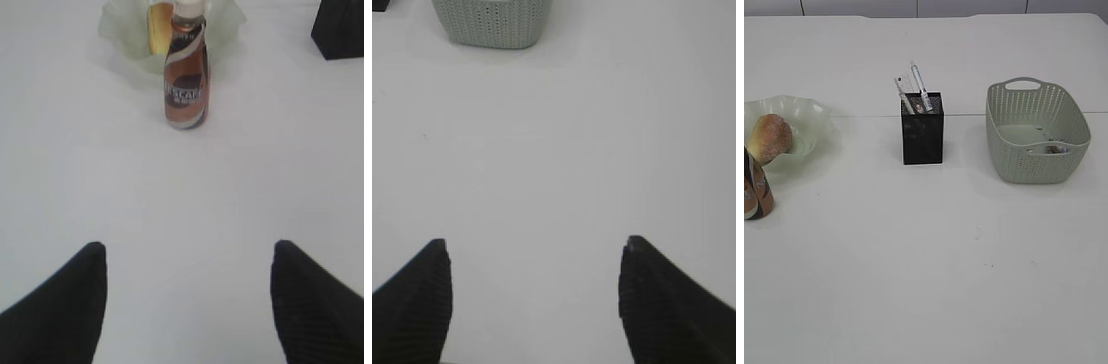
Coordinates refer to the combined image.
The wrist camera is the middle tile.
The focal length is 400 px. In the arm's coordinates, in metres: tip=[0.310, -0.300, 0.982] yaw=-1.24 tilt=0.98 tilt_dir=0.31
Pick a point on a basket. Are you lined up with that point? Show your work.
Basket: pixel (491, 15)
Spot straight below the gripper: (519, 350)
Offset right in the image: about -0.036 m
Offset up in the image: about 0.354 m
Image right, in the arm's axes = (cos(yaw), sin(yaw)) = (cos(-1.24), sin(-1.24)) = (0.325, -0.946)
Image up, in the arm's axes = (-sin(yaw), cos(yaw)) = (0.946, 0.325)
Move = offset right * image right + offset up * image up = -0.036 * (0.325, -0.946) + 0.354 * (0.946, 0.325) = (0.323, 0.149) m
Goal = tip + move = (0.310, -0.300) + (0.323, 0.149) = (0.633, -0.151) m
Length of the move = sqrt(0.323^2 + 0.149^2) = 0.356 m
Lined up (within 0.02 m)? 0.356 >= 0.02, so no
